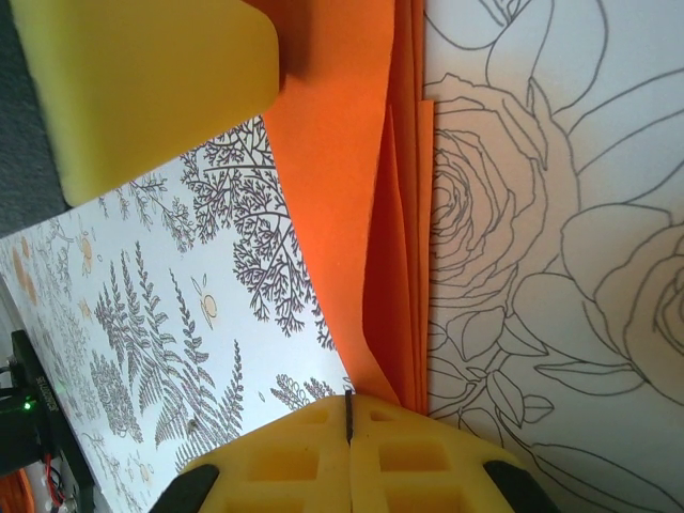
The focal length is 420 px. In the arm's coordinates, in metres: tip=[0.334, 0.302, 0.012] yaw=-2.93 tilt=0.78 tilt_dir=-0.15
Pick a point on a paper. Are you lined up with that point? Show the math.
Paper: pixel (557, 362)
Going straight down, the gripper lands at: (358, 410)
Gap right in the image ≈ 0.041 m
Gap up in the image ≈ 0.024 m
Image right, in the arm's axes = (cos(yaw), sin(yaw)) = (cos(-2.93), sin(-2.93)) = (-0.978, -0.210)
Image up, in the arm's axes = (-sin(yaw), cos(yaw)) = (0.210, -0.978)
Move = gap right · image right + gap up · image up = 0.041 · (-0.978, -0.210) + 0.024 · (0.210, -0.978) = (-0.035, -0.032) m
New position = tip + move = (0.334, 0.302) + (-0.035, -0.032) = (0.299, 0.270) m
Distance to move = √((-0.035)² + (-0.032)²) = 0.047 m
Lined up (within 0.02 m)? 0.047 ≥ 0.02, so no
